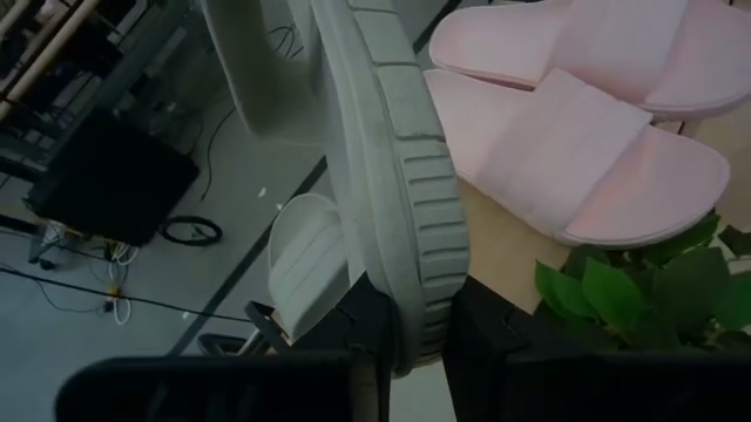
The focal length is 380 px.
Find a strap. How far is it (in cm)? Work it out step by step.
Location: (565, 154)
Endpoints: (512, 212), (602, 93)
Span in pixels = sqrt((602 - 512)**2 + (212 - 93)**2) = 149 px
Actual span ~ 9.9 cm
Depth = focal length * actual span / span in pixels = 380 * 9.9 / 149 = 25.2 cm
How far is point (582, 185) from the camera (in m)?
0.240
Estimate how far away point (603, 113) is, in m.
0.251
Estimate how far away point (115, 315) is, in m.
2.110
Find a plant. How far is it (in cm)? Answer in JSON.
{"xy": [653, 298], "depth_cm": 20.4}
